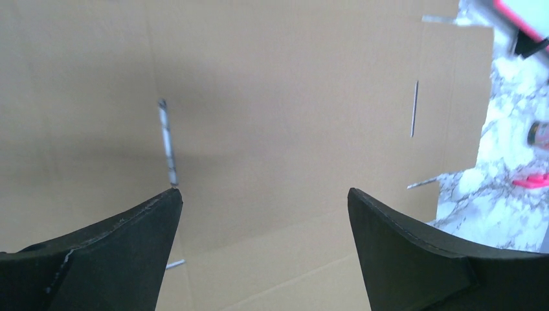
Where along the depth axis is the cardboard at pixel (285,78), counting from the camera? (in centimetres) Use a full sentence. The camera sees the cardboard at pixel (285,78) at a depth of 22.2cm.
Tell me the sideways distance I'd have to cover to line up with the cardboard at pixel (285,78). (in centimetres) Use a full sentence. With respect to the gripper tips, the lateral displacement of the cardboard at pixel (285,78) is 1.4cm right.
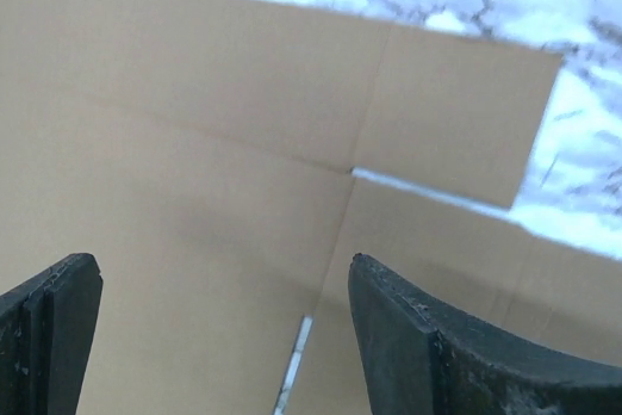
Where along the depth axis is the cardboard at pixel (137,122), counting from the camera? (in centimetres) Use a full sentence. The camera sees the cardboard at pixel (137,122) at a depth of 24.7cm.
Tell me the sideways distance I'd have to cover to line up with the cardboard at pixel (137,122). (in centimetres) Use a full sentence. With respect to the gripper tips, the lateral displacement of the cardboard at pixel (137,122) is 4.3cm left.
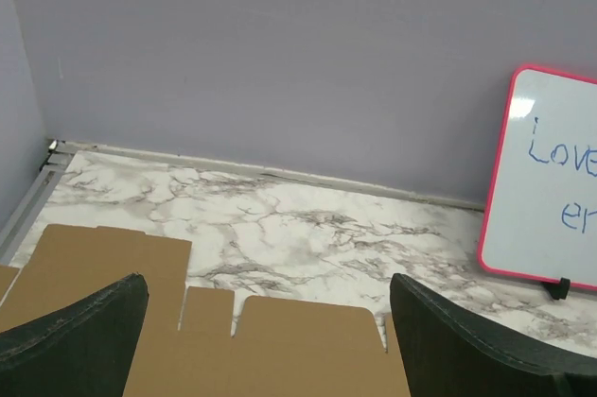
Where along the depth axis is the cardboard at pixel (292,387), counting from the camera? (in centimetres) Use a full sentence. The camera sees the cardboard at pixel (292,387) at a depth of 42.4cm.
Tell me the sideways distance I'd have to cover to line up with the cardboard at pixel (292,387). (in centimetres) Use a full sentence. With respect to the gripper tips, the lateral displacement of the cardboard at pixel (292,387) is 1.4cm right.
